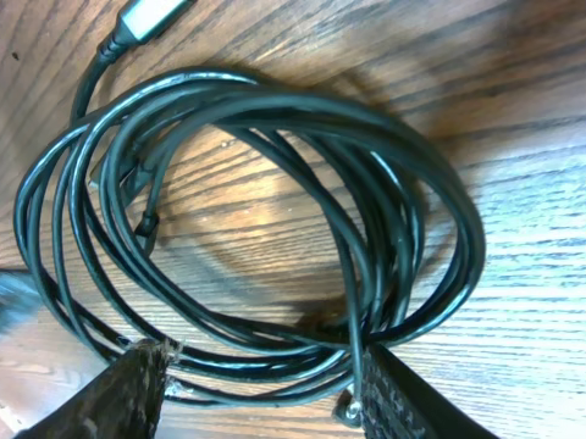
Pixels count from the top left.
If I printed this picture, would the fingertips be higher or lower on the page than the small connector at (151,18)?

lower

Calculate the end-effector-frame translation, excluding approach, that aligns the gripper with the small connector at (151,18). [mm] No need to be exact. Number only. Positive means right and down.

[-35, -76]

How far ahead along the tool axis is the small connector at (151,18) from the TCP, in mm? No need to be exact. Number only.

59

